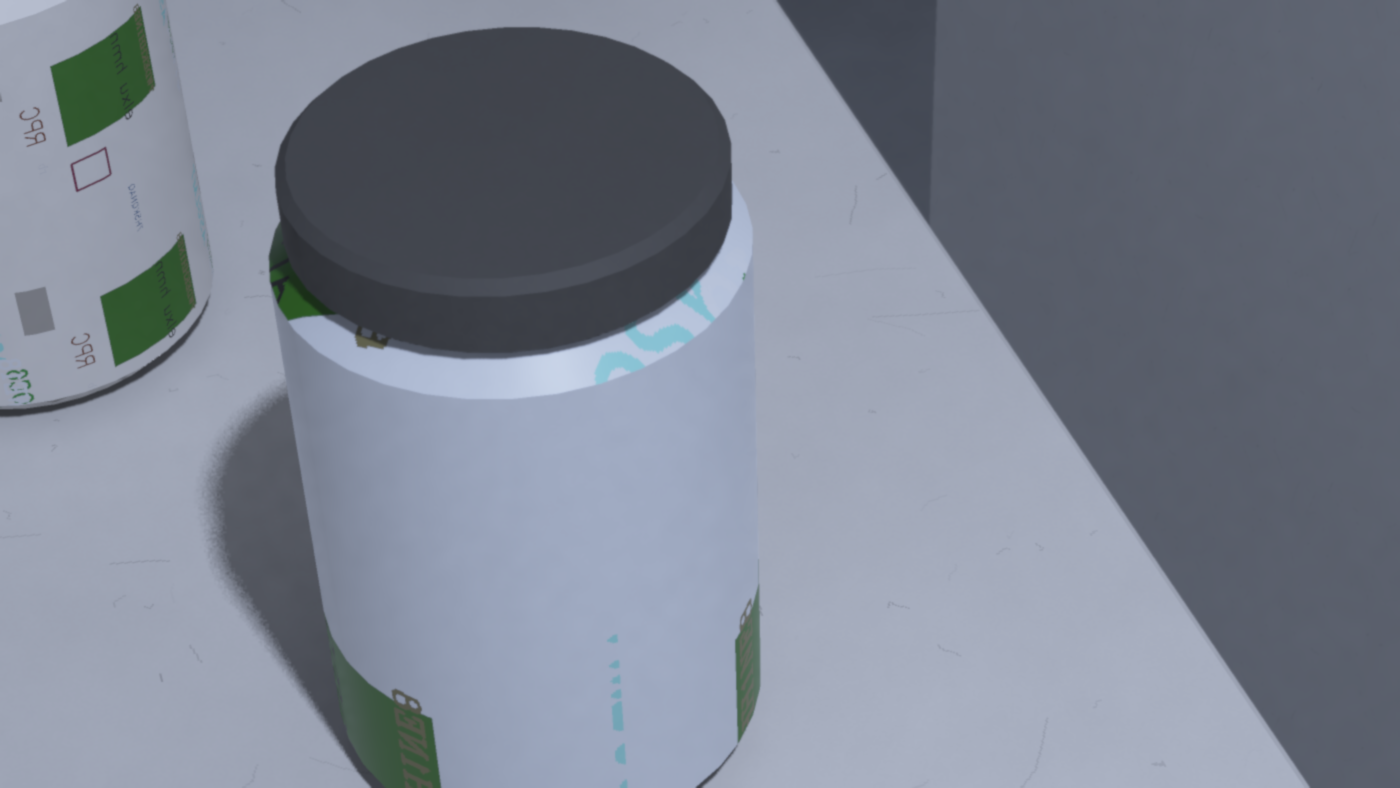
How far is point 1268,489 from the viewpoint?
1.021m

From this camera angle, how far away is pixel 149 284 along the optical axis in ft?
1.954

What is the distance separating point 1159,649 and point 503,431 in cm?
16.6

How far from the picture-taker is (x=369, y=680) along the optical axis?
0.490m

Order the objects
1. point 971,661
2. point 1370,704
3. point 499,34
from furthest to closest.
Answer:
point 1370,704 → point 971,661 → point 499,34

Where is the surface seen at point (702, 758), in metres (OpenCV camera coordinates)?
(0.000, 0.067, 0.504)

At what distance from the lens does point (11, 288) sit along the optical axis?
1.889 feet

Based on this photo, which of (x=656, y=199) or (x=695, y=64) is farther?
(x=695, y=64)

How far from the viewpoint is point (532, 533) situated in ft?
1.474

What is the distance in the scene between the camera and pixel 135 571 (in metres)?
0.563

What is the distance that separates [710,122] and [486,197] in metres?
0.041

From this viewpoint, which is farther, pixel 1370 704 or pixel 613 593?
pixel 1370 704

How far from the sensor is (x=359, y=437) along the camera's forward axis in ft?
1.463

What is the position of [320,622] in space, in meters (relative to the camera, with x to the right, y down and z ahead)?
(-0.077, 0.046, 0.551)

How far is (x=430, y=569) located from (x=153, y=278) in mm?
166

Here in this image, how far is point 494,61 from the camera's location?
1.534 ft

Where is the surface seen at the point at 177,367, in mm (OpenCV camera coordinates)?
(-118, -6, 614)

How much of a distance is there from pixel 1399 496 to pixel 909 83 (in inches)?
43.95

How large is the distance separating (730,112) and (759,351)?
95 millimetres

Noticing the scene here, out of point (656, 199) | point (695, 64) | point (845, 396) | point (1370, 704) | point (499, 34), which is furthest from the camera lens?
point (1370, 704)

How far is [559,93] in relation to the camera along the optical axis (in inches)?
18.09

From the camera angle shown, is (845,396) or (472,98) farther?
(845,396)

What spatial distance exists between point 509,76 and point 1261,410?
0.600 meters
